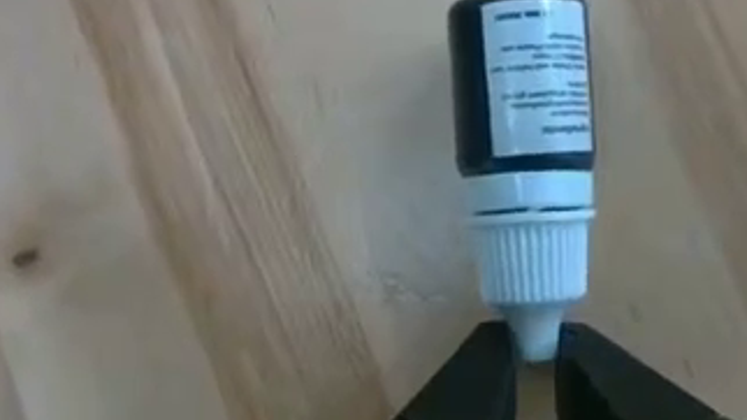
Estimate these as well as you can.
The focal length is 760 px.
Question: how much do we shift the wrist sideways to center the fingers on the small bottle at (516, 26)
Use a full sentence.
Answer: To be in line with the small bottle at (516, 26), the fingertips should slide 0.5 centimeters to the left.

Question: Is the small bottle at (516, 26) higher or lower than the gripper's aim point in the wrist camera, and by what distance? Use a full sentence.
Answer: For the arm to point straight at the small bottle at (516, 26), its up/down shift in the gripper's own frame is 4.7 centimeters up.

